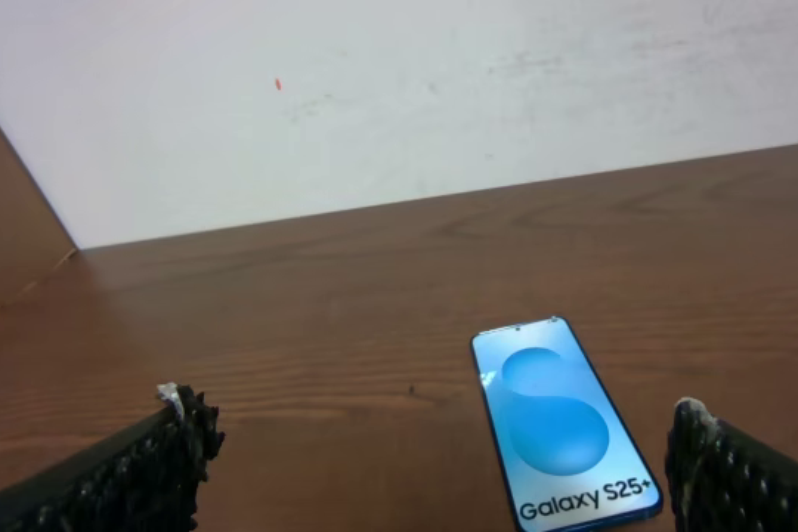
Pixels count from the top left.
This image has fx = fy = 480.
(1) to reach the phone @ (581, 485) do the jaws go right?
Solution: Yes
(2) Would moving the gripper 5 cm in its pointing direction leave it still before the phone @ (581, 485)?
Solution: Yes
